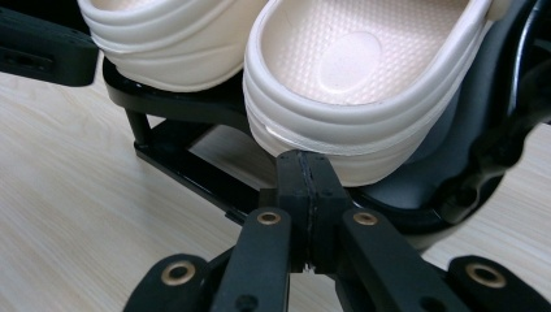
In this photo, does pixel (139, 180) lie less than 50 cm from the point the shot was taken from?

yes

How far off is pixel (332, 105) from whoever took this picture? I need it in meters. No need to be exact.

~0.12 m

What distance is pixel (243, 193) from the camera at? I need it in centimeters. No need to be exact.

~25 cm

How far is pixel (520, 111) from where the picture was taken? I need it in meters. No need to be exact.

~0.10 m

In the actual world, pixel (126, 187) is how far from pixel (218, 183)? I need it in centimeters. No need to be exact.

~9 cm

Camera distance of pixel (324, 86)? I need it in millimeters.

~151 mm

